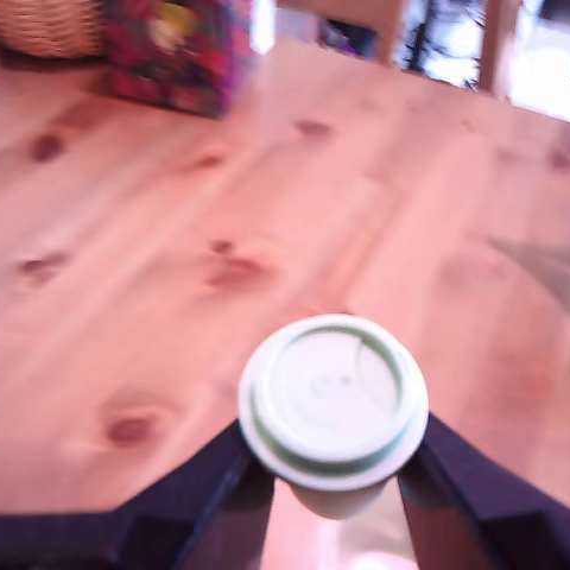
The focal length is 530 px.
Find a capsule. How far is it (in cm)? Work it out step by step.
Location: (333, 403)
Edges: (261, 344), (403, 464)
Size in pixels = sqrt((403 - 261)^2 + (464 - 344)^2) = 186 px
Real size ≈ 3.2 cm
Depth = focal length * real size / size in pixels = 530 * 3.2 / 186 = 9.1 cm
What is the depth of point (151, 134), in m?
0.479
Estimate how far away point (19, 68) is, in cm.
53.9
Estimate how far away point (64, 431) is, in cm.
29.0
